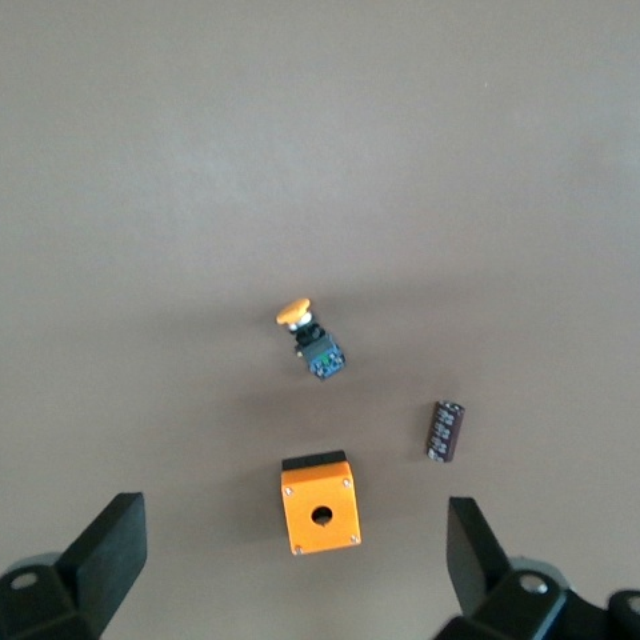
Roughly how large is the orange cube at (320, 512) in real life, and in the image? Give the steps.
True span ≈ 8.7 cm
Endpoints: (314, 465), (326, 551)
Apparent span = √((326 - 314)² + (551 - 465)²) = 87 px
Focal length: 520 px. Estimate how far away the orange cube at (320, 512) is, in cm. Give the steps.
Distance from the camera = focal length · true span / apparent span = 520 · 8.7 / 87 = 52.0 cm
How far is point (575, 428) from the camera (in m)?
0.599
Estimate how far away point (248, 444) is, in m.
0.563
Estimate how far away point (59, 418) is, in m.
0.536
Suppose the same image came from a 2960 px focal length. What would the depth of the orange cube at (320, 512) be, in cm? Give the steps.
Distance from the camera = focal length · true span / apparent span = 2960 · 8.7 / 87 = 296.0 cm
